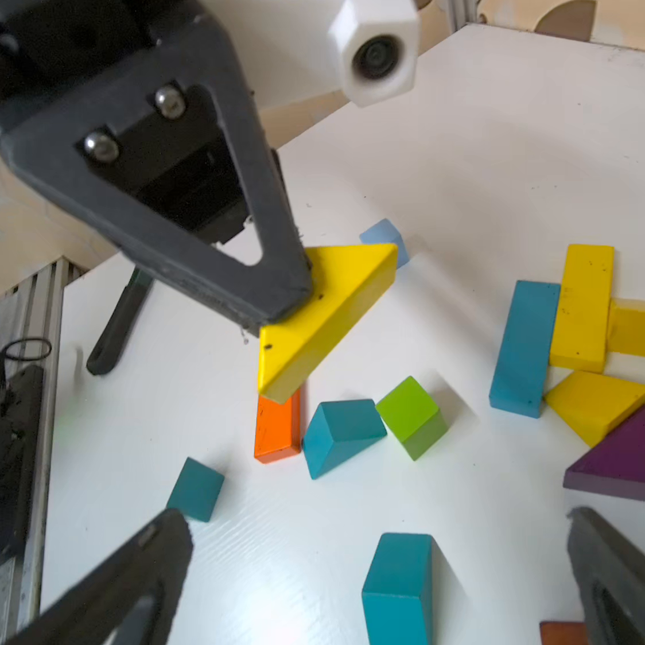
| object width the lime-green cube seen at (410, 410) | 3.0cm |
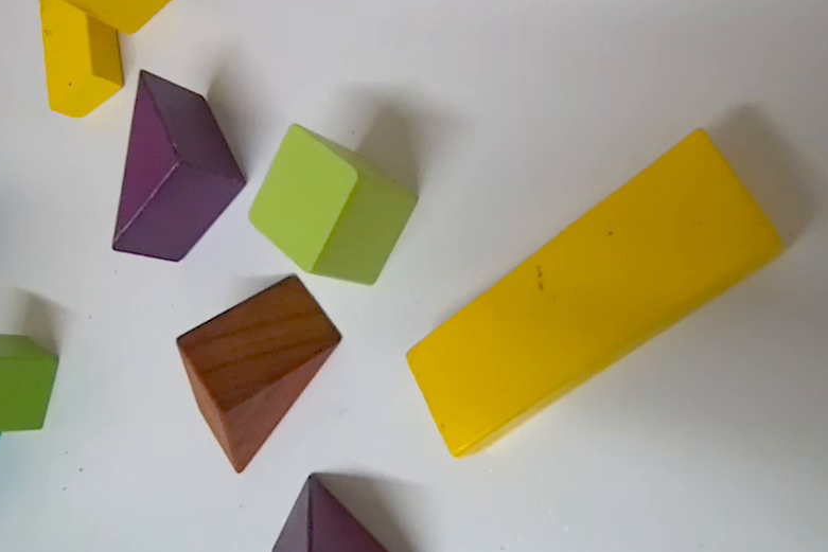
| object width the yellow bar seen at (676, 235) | 3.0cm |
